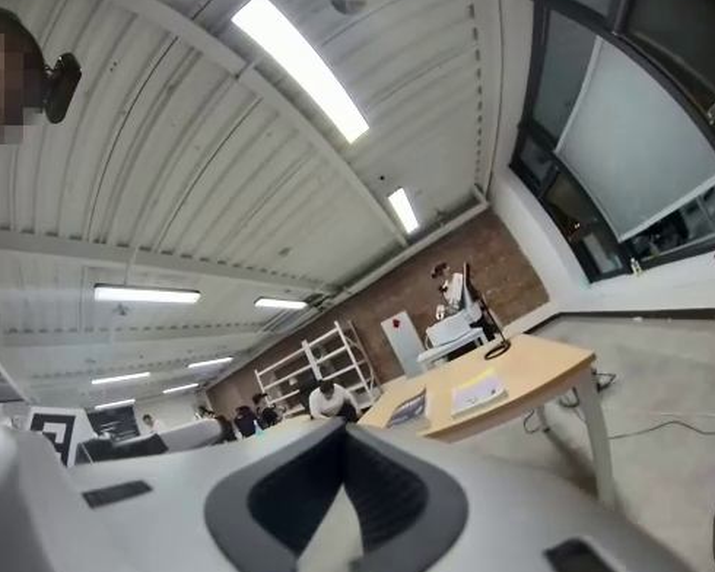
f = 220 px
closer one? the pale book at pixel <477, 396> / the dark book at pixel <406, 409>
The pale book

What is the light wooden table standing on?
The grey floor.

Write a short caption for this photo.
A tilted wide-angle view from a gripper shows a large workspace with a wooden-topped table, a brick wall and long ceiling lights.

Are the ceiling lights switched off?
No, the ceiling lights are on.

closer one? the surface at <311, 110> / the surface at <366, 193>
The surface at <311, 110>

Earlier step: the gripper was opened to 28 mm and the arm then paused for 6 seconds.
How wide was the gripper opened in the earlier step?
The gripper was opened to 28 mm.

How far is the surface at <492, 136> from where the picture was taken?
7.8 ft

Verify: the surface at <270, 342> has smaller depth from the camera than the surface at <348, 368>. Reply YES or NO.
NO

